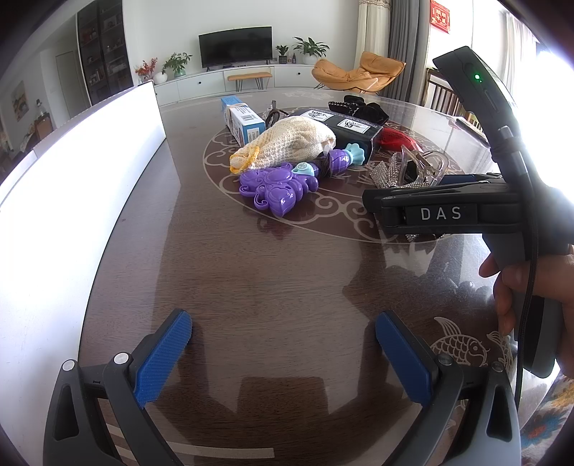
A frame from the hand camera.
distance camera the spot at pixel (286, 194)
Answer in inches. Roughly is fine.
6 inches
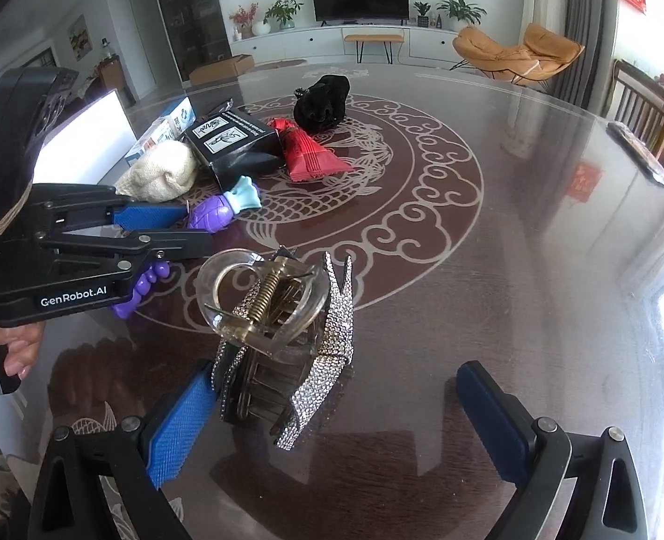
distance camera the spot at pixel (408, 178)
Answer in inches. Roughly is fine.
8 inches
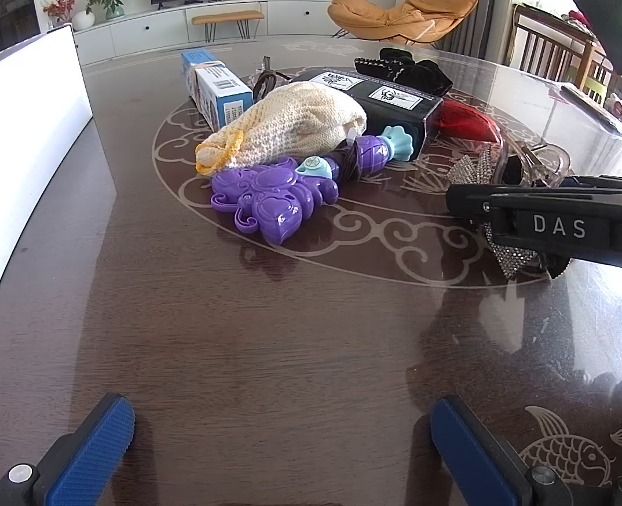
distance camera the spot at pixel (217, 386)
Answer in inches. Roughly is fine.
5 inches
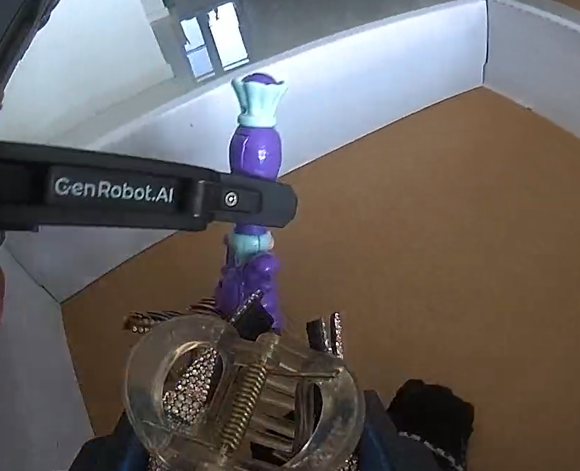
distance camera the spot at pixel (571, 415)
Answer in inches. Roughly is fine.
7 inches
